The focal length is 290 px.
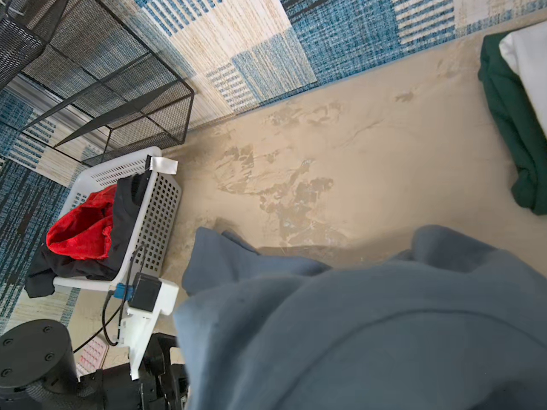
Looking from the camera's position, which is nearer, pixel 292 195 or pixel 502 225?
pixel 502 225

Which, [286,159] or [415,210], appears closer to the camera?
[415,210]

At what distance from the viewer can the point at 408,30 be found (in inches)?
18.21

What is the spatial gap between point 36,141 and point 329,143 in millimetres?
731

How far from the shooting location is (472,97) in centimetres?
39.3

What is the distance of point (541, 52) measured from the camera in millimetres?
322

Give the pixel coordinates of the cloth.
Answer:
[390,351]

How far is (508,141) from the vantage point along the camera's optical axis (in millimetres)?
337

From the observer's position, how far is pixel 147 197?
0.49 meters

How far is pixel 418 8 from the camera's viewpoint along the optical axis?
0.43 meters

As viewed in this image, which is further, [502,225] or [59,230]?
[59,230]

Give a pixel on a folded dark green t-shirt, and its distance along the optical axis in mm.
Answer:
(515, 130), 333 mm

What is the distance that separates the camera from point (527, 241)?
12.17 inches

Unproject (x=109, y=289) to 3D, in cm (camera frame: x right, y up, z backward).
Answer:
(-26.6, -12.8, -43.7)

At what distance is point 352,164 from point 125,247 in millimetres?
394

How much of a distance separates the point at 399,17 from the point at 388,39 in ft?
0.11

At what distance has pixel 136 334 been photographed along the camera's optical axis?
0.934ft

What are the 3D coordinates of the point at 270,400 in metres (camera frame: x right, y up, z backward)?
(-0.002, -0.065, -0.103)

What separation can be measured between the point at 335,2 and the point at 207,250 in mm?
412
